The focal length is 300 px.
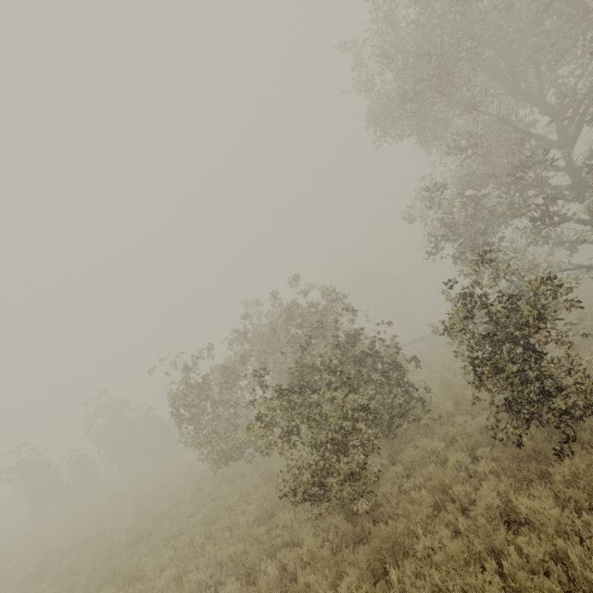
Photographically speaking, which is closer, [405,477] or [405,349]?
[405,477]

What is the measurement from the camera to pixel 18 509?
1158 inches

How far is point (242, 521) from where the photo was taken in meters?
8.38

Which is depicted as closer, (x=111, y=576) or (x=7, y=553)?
(x=111, y=576)

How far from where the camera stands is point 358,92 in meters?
16.6

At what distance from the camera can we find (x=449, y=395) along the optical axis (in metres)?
12.0

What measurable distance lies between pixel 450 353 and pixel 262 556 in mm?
16946

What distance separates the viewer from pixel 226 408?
493 inches

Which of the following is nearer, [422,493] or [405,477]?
[422,493]

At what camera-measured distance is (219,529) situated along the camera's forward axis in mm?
8422

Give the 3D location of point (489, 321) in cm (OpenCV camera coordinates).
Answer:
(410, 54, 629)

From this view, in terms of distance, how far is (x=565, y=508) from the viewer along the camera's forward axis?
4.48m

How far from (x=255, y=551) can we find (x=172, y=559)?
3.38 m

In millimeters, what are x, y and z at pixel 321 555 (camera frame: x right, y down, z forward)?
(475, 4828, 5527)

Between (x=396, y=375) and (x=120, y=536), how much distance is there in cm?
1173

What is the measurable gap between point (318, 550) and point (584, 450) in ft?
18.6

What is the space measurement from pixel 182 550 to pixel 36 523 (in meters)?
19.4

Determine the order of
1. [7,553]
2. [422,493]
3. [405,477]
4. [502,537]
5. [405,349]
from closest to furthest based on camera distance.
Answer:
[502,537] < [422,493] < [405,477] < [7,553] < [405,349]

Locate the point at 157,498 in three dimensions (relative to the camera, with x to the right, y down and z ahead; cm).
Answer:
(-728, 1052, 1548)

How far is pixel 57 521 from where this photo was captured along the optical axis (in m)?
18.0

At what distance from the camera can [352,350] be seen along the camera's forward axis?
384 inches

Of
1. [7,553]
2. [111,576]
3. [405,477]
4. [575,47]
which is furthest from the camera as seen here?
[7,553]
